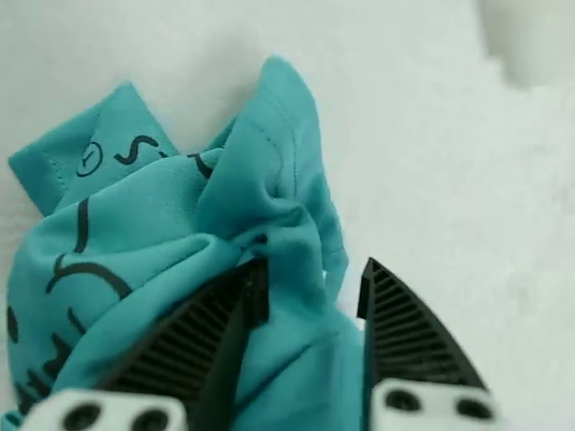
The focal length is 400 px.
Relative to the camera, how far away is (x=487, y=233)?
0.439 ft

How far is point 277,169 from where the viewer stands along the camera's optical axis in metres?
0.112

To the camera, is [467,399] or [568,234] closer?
[467,399]

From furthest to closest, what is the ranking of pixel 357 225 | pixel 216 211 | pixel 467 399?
1. pixel 357 225
2. pixel 216 211
3. pixel 467 399

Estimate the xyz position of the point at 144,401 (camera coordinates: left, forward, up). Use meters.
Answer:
(0.026, 0.074, -0.034)

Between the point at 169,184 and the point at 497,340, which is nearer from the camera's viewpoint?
the point at 169,184

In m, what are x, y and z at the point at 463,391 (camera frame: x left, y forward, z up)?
(-0.033, 0.077, -0.033)

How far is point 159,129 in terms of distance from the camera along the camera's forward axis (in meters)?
0.129

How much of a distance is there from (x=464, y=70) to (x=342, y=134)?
0.131 feet

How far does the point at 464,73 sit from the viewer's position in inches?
4.77

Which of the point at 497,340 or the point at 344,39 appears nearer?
the point at 344,39

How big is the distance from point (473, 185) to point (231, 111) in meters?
0.081

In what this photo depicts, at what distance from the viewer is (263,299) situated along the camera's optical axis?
119 millimetres

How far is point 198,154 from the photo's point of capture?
121mm

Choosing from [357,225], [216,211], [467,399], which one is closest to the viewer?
[467,399]

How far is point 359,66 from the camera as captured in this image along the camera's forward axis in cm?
12.4

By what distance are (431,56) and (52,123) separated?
0.409 feet

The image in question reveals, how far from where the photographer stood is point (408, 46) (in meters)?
0.121

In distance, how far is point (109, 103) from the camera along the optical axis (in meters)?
0.129

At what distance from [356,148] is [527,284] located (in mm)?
74

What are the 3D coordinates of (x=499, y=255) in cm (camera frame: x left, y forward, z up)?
(-7.1, 13.5, -1.3)

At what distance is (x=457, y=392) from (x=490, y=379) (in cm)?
8.6
